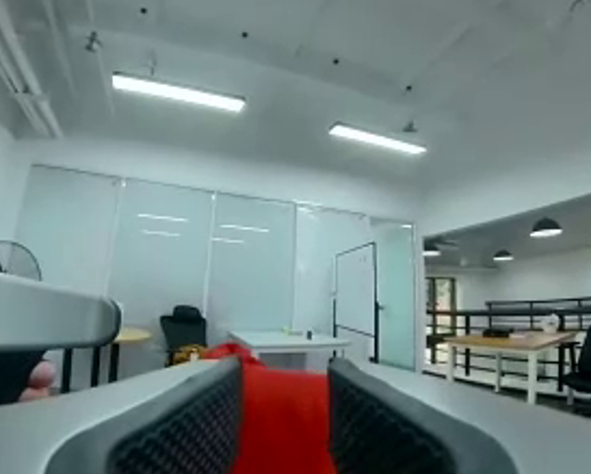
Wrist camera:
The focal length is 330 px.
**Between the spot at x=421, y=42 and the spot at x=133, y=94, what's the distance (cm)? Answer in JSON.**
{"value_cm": 346.8}

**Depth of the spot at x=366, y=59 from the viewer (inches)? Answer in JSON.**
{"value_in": 132.0}

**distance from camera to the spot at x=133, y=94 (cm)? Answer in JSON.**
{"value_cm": 355.1}

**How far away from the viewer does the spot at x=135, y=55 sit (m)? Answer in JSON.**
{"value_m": 2.978}

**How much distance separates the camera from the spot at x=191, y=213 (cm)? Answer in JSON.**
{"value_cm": 369.3}

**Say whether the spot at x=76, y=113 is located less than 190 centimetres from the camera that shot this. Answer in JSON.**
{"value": false}

